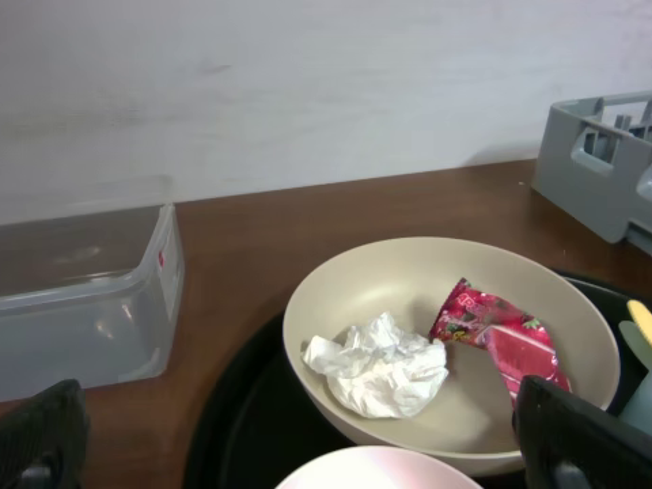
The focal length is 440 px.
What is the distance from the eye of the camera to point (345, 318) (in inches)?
13.89

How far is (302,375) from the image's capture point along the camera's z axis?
0.883 ft

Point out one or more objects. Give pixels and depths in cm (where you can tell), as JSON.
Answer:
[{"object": "bowl", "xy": [453, 272]}, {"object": "wrappers", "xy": [378, 367], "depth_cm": 28.1}]

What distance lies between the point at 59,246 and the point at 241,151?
0.828 ft

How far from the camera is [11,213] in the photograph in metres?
0.585

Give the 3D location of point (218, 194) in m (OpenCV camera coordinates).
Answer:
(-0.153, -0.070, 0.616)

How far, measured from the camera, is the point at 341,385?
28.1 centimetres

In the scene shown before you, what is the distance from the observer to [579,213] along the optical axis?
491 mm

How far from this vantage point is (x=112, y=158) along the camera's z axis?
56.9 cm

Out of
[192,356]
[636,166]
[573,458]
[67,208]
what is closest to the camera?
[573,458]

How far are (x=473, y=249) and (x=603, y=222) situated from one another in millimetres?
186

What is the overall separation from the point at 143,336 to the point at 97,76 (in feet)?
1.237

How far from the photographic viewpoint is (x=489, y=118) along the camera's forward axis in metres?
0.620

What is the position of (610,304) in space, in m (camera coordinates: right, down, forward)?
(0.222, 0.047, 0.353)

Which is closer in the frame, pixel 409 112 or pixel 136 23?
pixel 136 23

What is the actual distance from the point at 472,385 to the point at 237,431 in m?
0.158

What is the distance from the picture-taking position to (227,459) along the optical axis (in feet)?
0.856

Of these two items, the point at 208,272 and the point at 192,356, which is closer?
the point at 192,356
